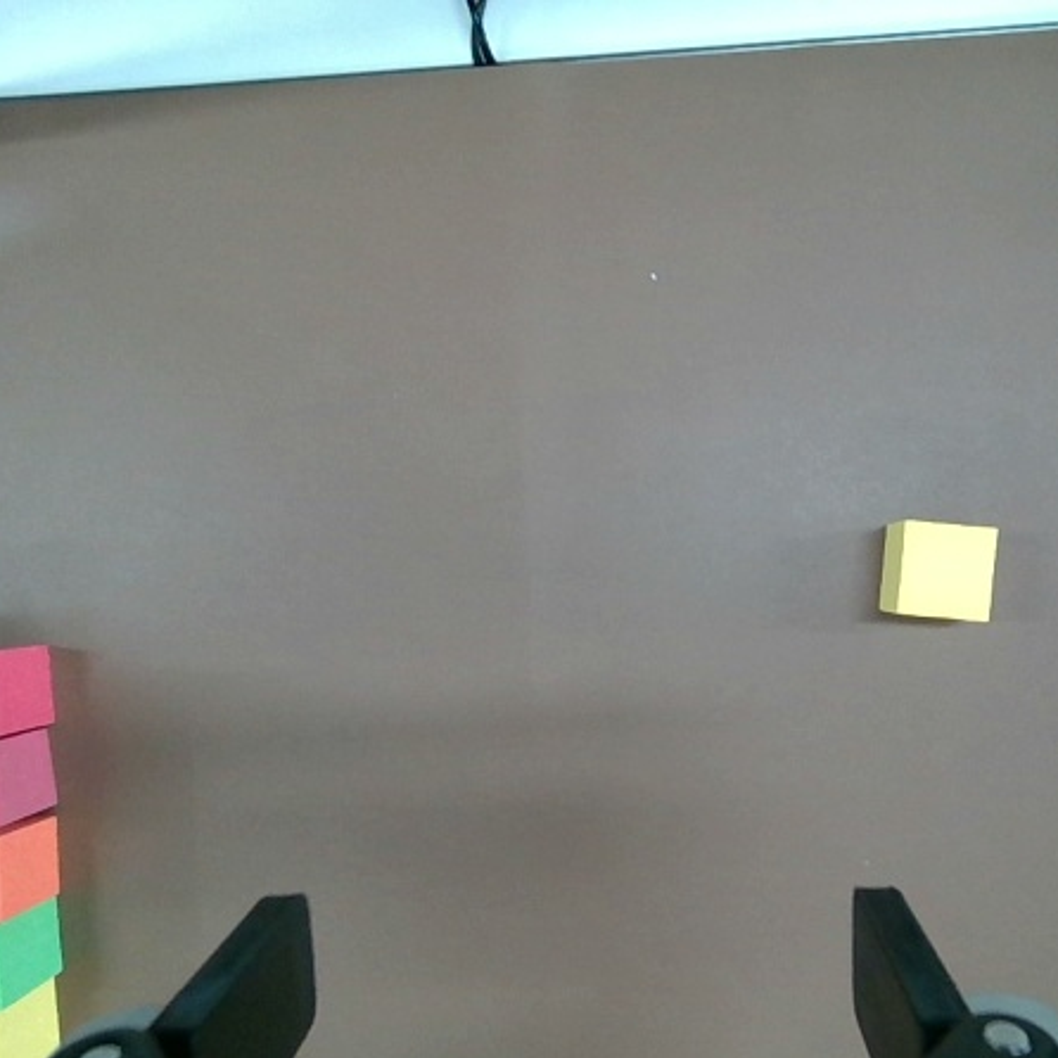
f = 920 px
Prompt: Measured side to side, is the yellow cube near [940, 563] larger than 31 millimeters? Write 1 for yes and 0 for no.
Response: 1

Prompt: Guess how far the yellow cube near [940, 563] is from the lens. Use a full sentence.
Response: In this image, the depth of the yellow cube near [940, 563] is roughly 601 millimeters.

